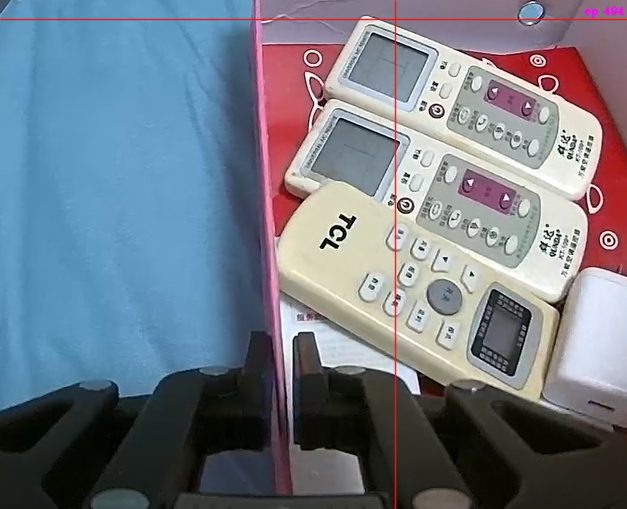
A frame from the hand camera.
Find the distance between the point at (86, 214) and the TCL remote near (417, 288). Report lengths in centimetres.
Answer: Around 15.6 centimetres.
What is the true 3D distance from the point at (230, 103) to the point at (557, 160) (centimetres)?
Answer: Around 17.0 centimetres.
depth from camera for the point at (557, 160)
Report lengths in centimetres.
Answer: Around 24.2 centimetres.
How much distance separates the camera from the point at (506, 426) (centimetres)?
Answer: Around 7.7 centimetres.
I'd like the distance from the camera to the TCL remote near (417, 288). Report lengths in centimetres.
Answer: Around 20.8 centimetres.
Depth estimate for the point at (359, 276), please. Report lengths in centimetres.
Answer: Around 20.5 centimetres.
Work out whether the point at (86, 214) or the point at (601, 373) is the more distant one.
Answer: The point at (86, 214).
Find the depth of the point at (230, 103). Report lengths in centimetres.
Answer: Around 28.2 centimetres.
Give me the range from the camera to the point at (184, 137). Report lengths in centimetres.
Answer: Around 27.0 centimetres.
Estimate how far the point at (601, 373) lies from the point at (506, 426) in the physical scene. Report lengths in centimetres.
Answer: Around 14.0 centimetres.
